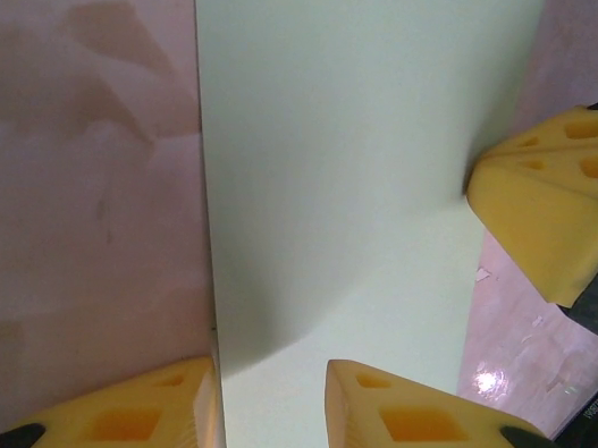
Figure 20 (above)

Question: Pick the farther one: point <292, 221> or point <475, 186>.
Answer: point <475, 186>

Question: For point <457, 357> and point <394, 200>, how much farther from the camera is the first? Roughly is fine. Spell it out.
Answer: six centimetres

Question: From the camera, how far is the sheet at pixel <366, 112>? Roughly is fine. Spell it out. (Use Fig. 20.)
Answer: ten centimetres

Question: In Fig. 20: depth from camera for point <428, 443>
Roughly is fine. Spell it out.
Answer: six centimetres

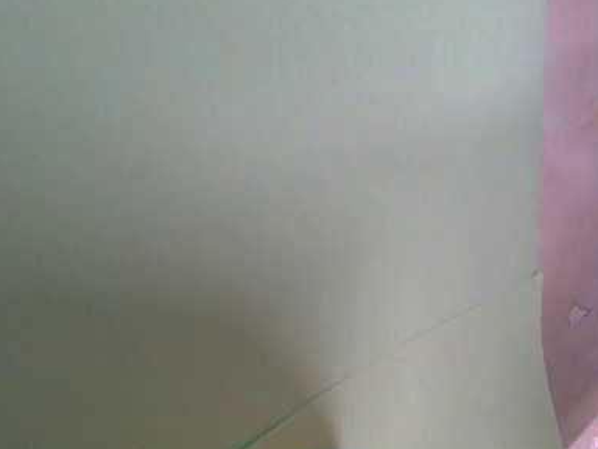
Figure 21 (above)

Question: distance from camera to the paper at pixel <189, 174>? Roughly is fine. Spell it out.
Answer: seven centimetres

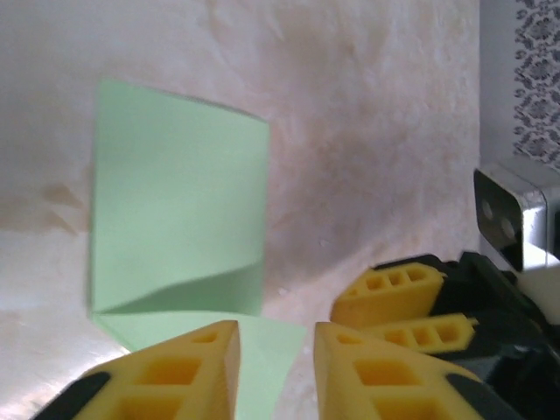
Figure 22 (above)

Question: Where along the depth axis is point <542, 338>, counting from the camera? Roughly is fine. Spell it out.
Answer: fifteen centimetres

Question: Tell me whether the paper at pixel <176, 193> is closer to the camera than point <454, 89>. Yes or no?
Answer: yes

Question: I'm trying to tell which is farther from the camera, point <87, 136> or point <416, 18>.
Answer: point <416, 18>

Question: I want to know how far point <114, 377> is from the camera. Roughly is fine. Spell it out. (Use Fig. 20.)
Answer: eight centimetres

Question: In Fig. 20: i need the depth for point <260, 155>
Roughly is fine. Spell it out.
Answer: eight centimetres

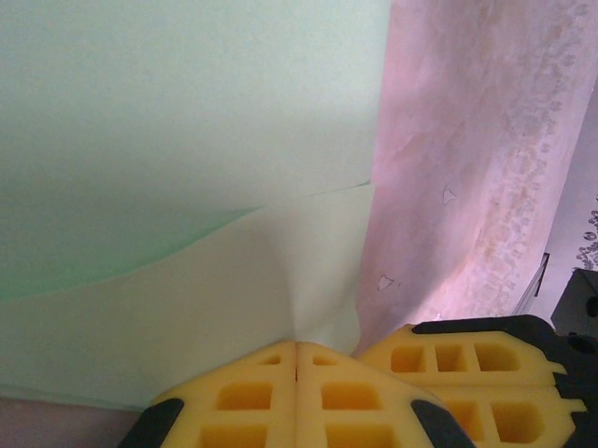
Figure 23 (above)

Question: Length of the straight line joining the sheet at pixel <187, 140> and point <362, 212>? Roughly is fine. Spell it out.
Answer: six centimetres

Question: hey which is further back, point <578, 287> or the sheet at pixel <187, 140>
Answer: point <578, 287>

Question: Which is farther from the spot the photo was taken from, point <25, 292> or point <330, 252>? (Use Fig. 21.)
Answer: point <330, 252>

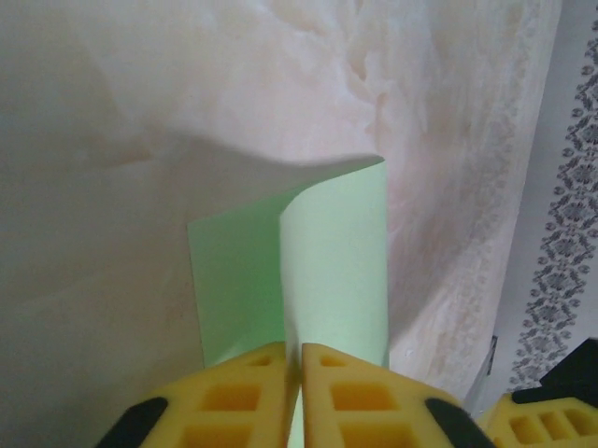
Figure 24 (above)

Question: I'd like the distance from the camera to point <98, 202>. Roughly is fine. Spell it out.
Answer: six centimetres

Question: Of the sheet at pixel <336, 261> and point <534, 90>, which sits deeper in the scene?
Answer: point <534, 90>

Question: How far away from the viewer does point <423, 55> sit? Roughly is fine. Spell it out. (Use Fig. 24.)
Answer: sixteen centimetres

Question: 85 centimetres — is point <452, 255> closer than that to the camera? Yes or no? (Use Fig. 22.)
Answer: yes

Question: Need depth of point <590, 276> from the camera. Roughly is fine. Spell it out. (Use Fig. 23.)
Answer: twelve centimetres

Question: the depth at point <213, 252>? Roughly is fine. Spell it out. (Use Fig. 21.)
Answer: seven centimetres

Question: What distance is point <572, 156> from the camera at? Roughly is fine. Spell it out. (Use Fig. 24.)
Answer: fifty-six centimetres

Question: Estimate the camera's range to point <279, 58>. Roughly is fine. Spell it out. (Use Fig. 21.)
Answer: seven centimetres

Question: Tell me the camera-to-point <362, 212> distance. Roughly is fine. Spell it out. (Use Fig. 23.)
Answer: ten centimetres

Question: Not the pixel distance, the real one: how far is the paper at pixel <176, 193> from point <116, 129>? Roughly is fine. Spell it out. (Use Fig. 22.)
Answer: four centimetres

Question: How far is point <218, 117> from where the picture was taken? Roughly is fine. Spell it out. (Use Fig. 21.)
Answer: seven centimetres

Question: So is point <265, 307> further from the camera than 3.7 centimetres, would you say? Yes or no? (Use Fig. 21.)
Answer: yes

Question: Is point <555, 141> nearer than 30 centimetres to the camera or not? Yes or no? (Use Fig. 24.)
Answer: no

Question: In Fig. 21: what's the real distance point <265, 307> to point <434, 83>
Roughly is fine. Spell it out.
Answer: four centimetres

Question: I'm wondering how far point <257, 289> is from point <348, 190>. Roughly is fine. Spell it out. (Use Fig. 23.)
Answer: four centimetres

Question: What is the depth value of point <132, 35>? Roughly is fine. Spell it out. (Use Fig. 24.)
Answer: six centimetres

